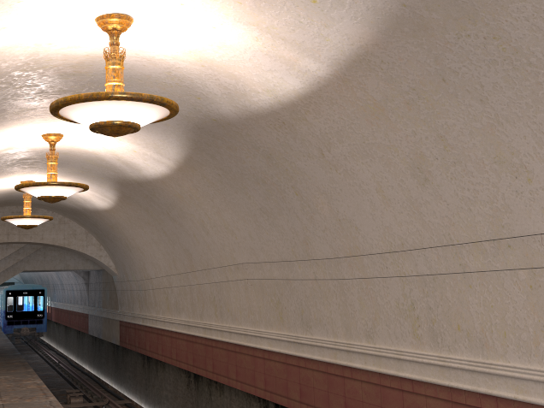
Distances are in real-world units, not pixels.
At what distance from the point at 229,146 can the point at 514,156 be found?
159 inches

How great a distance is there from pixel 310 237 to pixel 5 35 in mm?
4214

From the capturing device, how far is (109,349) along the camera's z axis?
22792mm

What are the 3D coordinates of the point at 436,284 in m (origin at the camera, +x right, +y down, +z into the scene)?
(1.42, 0.69, 6.73)

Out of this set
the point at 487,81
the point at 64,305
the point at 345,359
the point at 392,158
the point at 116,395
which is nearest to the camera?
the point at 487,81

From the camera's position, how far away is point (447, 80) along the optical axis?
5237 mm

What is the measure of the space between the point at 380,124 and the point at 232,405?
7354 mm

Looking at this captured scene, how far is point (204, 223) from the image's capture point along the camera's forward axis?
460 inches

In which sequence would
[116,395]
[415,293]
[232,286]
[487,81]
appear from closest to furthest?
[487,81]
[415,293]
[232,286]
[116,395]

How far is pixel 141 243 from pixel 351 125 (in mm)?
10137

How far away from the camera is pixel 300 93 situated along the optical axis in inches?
261

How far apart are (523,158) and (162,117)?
2698mm

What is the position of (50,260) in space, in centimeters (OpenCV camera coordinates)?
(-644, 164, 2174)

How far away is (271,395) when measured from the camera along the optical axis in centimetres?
1048

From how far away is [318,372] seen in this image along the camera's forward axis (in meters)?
9.12

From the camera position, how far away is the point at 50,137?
10251mm

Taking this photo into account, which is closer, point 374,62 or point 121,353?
point 374,62

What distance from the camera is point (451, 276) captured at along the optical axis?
6511mm

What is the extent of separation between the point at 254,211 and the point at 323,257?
4.79 feet

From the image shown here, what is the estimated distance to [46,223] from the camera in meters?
19.4

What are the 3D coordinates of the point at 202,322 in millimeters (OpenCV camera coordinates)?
(-1232, 2073, 13433)

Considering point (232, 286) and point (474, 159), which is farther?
point (232, 286)
